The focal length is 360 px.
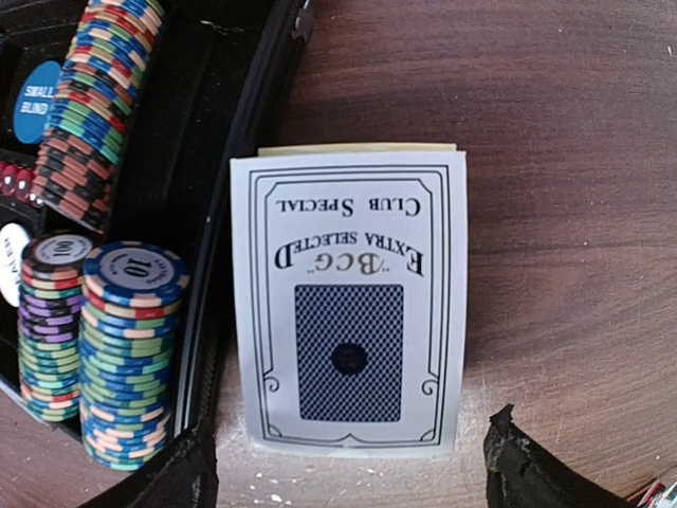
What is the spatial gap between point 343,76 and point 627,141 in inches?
4.93

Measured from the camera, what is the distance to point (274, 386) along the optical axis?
96mm

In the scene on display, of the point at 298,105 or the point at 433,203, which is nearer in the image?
the point at 433,203

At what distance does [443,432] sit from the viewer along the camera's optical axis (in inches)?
3.65

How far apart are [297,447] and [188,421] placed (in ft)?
0.144

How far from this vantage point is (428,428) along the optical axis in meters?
0.093

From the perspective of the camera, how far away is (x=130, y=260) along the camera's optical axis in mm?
113

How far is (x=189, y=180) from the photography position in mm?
129

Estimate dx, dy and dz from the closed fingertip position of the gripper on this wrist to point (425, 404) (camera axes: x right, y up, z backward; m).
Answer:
(0.021, 0.012, 0.000)

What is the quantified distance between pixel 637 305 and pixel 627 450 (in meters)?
0.079

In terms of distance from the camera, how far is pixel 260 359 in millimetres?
96

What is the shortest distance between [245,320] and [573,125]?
0.464 ft

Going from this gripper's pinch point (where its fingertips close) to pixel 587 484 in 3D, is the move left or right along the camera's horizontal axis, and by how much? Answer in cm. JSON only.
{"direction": "right", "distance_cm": 4.8}

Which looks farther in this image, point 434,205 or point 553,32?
point 553,32

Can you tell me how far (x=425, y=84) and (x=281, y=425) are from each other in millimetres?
129

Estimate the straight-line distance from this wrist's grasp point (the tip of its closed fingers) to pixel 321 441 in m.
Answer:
0.009

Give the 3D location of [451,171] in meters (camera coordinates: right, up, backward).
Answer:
(0.028, 0.021, -0.089)

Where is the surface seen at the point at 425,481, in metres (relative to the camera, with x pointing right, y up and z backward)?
(0.036, -0.101, -0.134)

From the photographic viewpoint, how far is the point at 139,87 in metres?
0.112

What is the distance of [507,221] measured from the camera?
0.409 ft

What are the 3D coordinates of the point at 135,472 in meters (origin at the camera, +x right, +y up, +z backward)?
(-0.046, -0.049, -0.060)

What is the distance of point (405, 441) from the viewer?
9.3 cm

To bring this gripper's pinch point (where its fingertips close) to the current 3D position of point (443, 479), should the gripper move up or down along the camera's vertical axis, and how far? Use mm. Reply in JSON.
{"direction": "down", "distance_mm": 47}

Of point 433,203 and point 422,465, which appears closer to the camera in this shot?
point 433,203

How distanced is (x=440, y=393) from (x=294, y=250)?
56 mm
